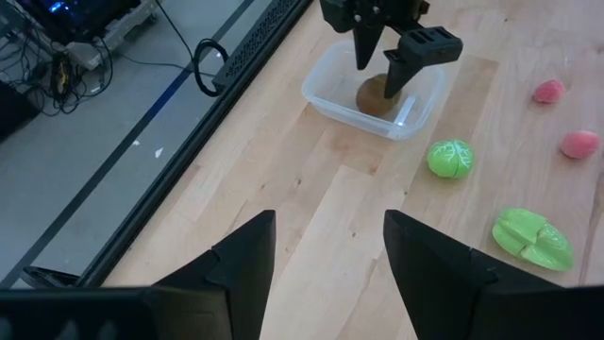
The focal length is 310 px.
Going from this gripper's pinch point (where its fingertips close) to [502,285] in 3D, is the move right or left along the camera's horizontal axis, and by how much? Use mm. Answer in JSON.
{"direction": "right", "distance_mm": 27}

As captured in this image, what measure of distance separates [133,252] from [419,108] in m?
0.44

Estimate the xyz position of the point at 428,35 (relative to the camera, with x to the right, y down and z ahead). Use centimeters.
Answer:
(11.7, -12.9, 28.4)

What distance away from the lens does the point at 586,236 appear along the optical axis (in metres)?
0.33

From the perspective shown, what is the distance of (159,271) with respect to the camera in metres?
0.39

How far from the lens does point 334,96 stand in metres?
0.47

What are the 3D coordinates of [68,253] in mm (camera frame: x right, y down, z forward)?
(-1081, 370, 1384)

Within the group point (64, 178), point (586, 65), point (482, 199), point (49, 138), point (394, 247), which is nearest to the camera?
point (394, 247)

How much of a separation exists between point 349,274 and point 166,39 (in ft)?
6.98

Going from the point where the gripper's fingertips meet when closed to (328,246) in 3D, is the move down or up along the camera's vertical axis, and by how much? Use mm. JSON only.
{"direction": "down", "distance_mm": 70}

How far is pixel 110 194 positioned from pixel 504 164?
1643mm

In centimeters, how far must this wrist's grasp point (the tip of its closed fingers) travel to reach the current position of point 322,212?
28.0

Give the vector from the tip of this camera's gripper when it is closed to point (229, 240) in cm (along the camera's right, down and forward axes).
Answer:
(-3.0, -0.1, -3.0)

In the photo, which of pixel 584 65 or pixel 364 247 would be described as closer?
pixel 364 247

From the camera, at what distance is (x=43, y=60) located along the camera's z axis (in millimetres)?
1980

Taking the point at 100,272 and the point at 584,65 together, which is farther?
the point at 584,65

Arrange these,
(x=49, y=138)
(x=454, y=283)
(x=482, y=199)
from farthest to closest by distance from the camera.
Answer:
(x=49, y=138) → (x=482, y=199) → (x=454, y=283)

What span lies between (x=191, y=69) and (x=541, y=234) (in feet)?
6.19

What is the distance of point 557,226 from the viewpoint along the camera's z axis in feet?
1.10

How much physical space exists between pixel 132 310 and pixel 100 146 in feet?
6.40

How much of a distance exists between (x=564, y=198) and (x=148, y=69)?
2086 millimetres

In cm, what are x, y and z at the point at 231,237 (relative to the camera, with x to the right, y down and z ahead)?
(-2.0, 1.7, 8.2)

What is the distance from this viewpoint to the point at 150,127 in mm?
1650

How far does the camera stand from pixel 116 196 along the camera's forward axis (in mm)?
1477

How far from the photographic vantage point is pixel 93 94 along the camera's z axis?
184.6cm

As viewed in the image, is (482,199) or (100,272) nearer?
(482,199)

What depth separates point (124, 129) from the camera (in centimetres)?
167.2
